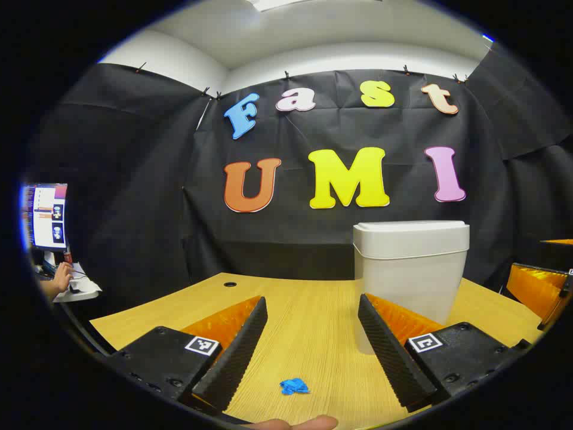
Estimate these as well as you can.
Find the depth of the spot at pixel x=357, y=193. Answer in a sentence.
Its depth is about 71 cm.
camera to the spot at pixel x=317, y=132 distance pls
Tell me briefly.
About 80 cm.
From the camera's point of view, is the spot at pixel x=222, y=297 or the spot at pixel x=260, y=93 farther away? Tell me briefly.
The spot at pixel x=260, y=93, I'd say.
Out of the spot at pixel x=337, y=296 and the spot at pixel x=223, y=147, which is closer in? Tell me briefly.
The spot at pixel x=337, y=296.
